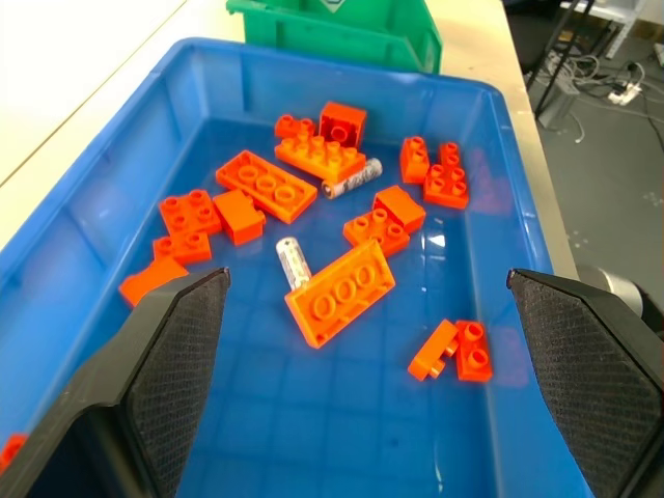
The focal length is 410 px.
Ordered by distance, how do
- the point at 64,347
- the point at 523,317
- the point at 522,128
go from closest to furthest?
the point at 523,317
the point at 64,347
the point at 522,128

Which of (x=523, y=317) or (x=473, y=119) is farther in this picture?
(x=473, y=119)

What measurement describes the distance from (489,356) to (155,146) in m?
0.23

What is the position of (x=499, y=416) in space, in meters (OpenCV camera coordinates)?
(0.079, 0.079, 0.193)

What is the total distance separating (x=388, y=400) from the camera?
20.2cm

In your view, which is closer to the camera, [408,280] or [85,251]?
[85,251]

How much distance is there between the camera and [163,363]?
0.214 feet

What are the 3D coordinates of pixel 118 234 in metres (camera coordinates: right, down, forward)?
(-0.122, -0.009, 0.231)

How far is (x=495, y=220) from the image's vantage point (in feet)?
0.77

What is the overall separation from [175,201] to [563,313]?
0.751ft

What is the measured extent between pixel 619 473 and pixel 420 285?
0.604 feet

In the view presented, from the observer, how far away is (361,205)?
28.4 centimetres

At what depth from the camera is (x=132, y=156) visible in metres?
0.24

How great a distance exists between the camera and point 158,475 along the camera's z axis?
0.205ft

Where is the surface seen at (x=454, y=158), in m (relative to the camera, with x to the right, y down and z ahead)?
(0.091, -0.069, 0.304)

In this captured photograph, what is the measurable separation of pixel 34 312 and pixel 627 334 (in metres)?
0.21

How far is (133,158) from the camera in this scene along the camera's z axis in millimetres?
240

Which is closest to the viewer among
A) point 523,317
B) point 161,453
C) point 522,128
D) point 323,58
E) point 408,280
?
point 161,453

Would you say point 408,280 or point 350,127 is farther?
point 350,127

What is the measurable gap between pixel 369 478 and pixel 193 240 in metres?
0.16

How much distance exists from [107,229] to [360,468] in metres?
0.18

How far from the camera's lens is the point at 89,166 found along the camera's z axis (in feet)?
0.66

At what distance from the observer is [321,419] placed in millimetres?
194
